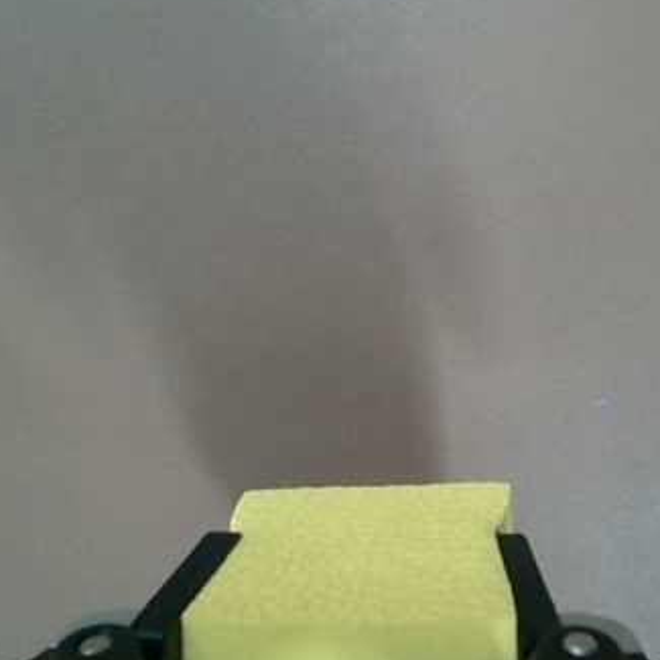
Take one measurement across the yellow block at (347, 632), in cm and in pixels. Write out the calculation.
Physical span ≈ 5.4 cm
Opposite edges: (183, 632), (514, 632)
Span in the image = 514 − 183 = 331 px
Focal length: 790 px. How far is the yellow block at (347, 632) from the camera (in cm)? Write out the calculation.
Distance from the camera = focal length × physical span / span in the image = 790 × 5.4 / 331 = 12.9 cm
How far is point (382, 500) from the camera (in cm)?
16.3
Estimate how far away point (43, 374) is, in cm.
24.7
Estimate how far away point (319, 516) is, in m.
0.157
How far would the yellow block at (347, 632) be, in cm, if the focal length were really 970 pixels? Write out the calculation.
Distance from the camera = focal length × physical span / span in the image = 970 × 5.4 / 331 = 15.8 cm
